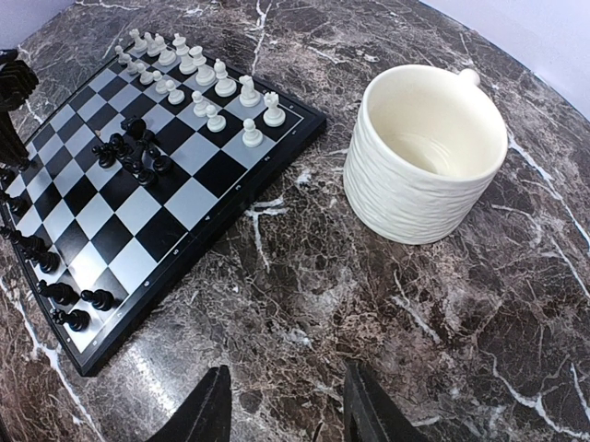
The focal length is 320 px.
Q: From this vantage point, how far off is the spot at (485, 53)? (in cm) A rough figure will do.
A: Maybe 30 cm.
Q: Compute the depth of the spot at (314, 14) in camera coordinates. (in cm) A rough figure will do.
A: It's 34 cm away.
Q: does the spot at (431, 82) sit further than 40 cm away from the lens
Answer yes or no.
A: no
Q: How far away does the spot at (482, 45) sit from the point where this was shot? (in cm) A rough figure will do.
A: The spot at (482, 45) sits about 30 cm away.
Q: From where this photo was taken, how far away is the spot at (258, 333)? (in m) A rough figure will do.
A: Depth: 0.20 m.
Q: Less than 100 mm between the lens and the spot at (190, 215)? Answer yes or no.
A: no
